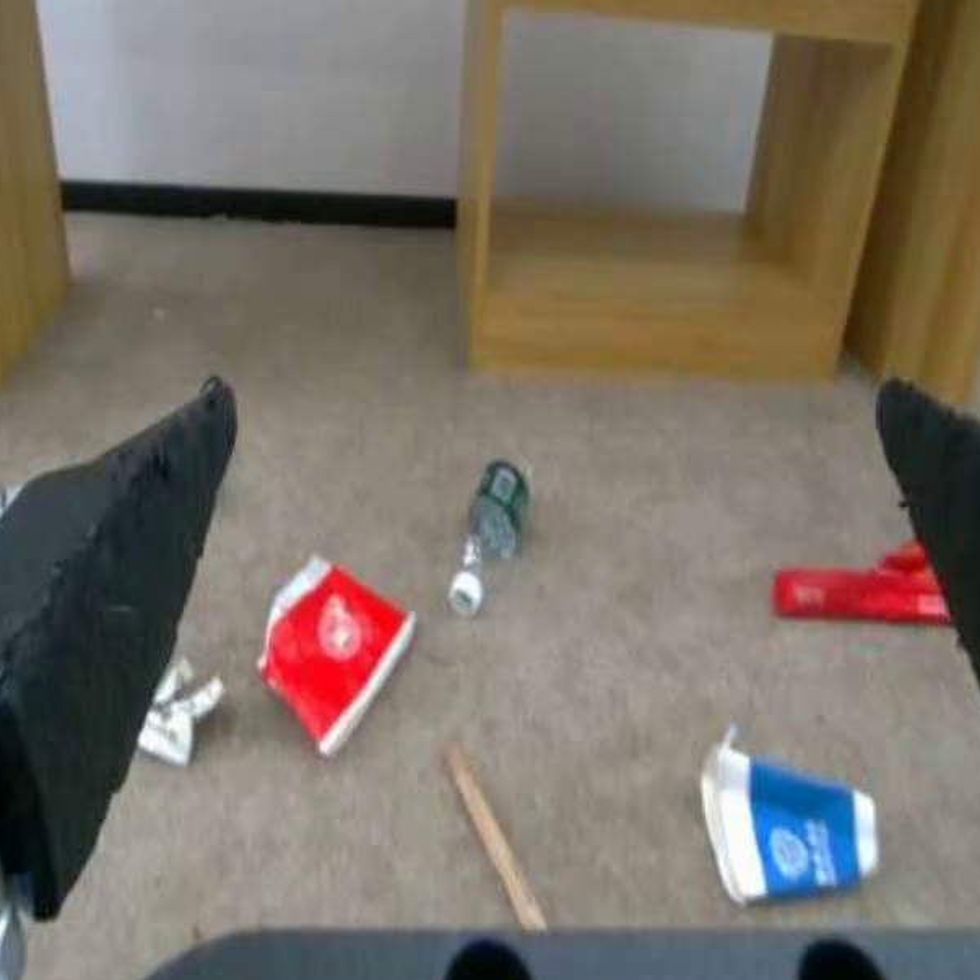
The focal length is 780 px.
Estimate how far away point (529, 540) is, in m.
0.88
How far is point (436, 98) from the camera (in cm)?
148.0
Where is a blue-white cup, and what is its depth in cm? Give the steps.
Position in the image: (787, 841)
Edges: (702, 820), (872, 798)
Size in the image = √((872 - 702)² + (820 - 798)²) = 171 px
Real size ≈ 12.8 cm
Distance = focal length · real size / size in the image = 780 · 12.8 / 171 = 58.4 cm
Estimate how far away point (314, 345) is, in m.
1.16
